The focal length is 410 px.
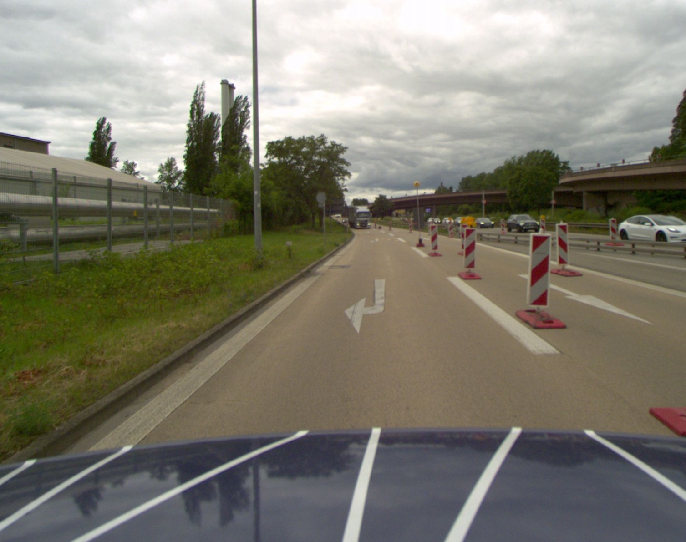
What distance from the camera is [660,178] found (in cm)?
4180

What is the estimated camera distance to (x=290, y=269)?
13.1 metres

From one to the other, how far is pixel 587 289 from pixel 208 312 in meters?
7.69

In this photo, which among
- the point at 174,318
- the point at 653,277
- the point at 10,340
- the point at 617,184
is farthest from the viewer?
the point at 617,184

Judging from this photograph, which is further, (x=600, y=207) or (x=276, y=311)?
(x=600, y=207)

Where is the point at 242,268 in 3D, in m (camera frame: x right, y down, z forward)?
(-2.82, -0.14, 12.27)

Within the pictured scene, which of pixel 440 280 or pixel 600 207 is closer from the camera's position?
pixel 440 280

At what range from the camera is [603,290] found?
8627 mm

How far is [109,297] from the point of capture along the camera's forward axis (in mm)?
8601

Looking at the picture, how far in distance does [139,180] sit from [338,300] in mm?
46218

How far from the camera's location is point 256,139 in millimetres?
12060

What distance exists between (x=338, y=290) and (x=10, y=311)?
6026 millimetres

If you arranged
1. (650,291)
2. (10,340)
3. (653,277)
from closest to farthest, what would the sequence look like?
(10,340)
(650,291)
(653,277)

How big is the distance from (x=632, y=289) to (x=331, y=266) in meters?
9.41

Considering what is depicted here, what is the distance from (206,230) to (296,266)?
33.2 feet

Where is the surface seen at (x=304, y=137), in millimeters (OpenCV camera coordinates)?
(-4199, -14981, 45272)

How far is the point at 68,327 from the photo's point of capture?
6646 mm

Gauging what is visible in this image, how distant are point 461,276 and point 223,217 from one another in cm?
1804

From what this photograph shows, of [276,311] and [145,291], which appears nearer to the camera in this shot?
[276,311]

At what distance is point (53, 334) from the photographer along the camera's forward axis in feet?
21.5

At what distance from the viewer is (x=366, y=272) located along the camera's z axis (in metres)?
13.0

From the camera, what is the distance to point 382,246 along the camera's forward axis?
24.3 m

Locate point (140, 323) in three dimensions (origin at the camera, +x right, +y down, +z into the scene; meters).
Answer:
(-3.08, 0.77, 6.85)
